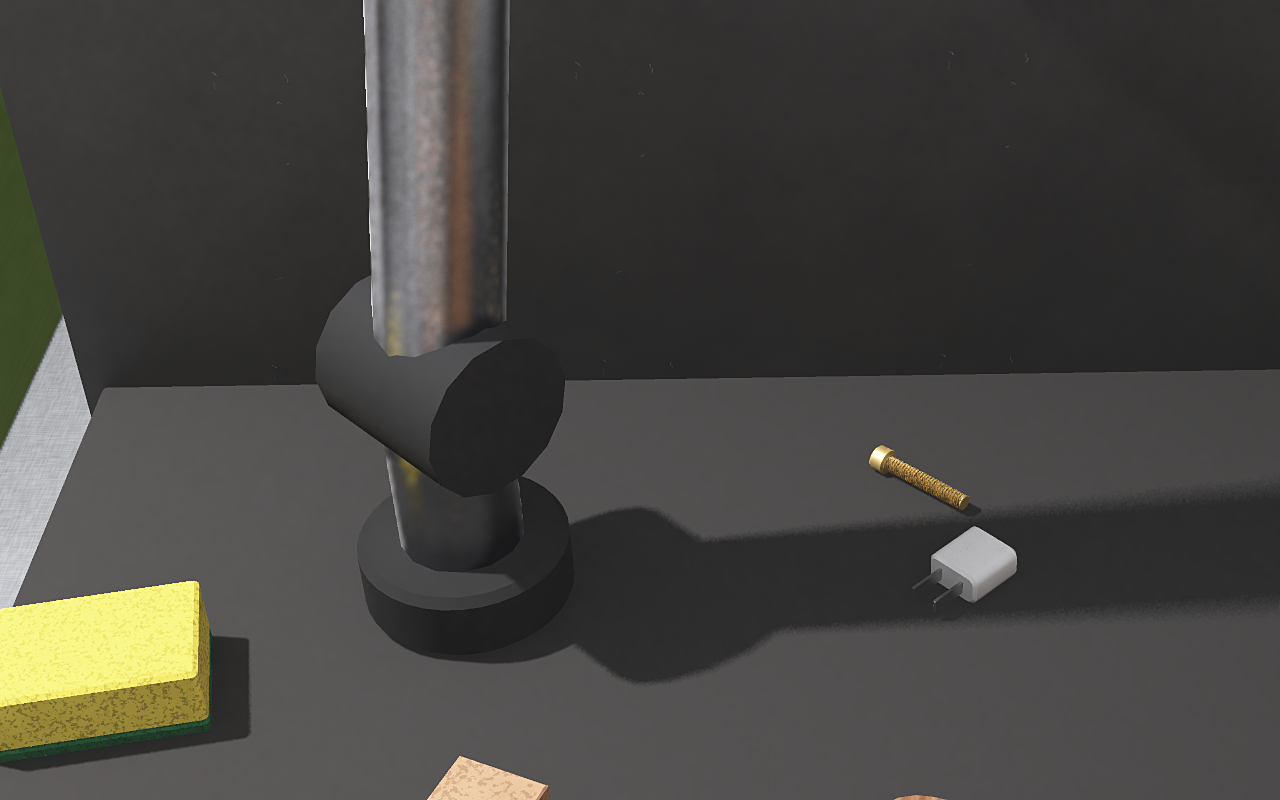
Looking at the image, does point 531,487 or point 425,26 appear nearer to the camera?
point 425,26

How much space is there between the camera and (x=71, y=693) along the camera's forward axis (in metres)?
0.928

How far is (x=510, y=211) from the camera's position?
1.077m

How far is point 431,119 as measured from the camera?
2.778 feet

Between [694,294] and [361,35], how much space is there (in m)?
0.213

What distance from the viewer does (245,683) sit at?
976 millimetres

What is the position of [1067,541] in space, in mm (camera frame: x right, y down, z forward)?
(200, 66, 1016)

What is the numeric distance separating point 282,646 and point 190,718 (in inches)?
2.47

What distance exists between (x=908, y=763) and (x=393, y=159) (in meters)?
0.329

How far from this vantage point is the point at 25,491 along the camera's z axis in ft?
8.250

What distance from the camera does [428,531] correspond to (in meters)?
0.961

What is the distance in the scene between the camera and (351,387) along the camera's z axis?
3.047 feet

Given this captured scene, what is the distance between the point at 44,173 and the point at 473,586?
0.317 m

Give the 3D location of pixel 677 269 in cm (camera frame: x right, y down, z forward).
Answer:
(1.9, -6.6, 109.3)

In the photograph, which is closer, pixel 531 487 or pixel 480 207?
pixel 480 207

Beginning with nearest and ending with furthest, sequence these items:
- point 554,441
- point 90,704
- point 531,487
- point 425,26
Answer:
point 425,26 → point 90,704 → point 531,487 → point 554,441

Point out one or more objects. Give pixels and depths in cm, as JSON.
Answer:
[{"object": "plug", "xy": [969, 567], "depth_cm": 98.2}]

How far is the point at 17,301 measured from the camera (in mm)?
2640
